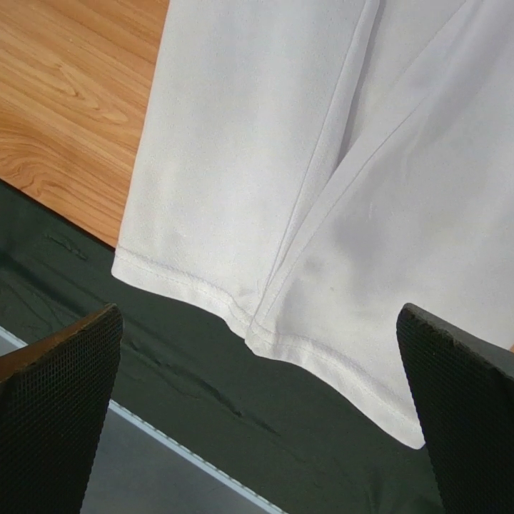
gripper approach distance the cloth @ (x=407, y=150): 9cm
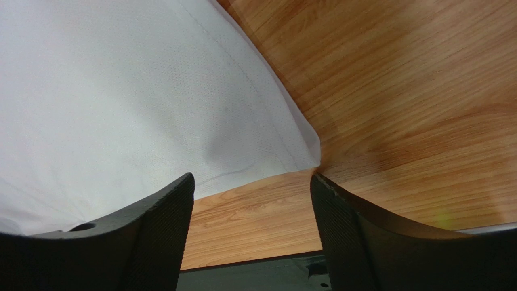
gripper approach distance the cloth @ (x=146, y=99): 3cm
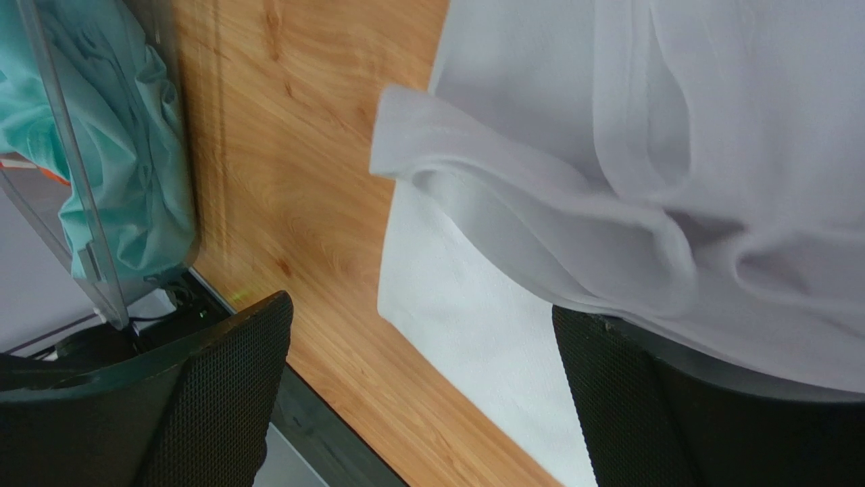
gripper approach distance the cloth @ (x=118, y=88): 20cm
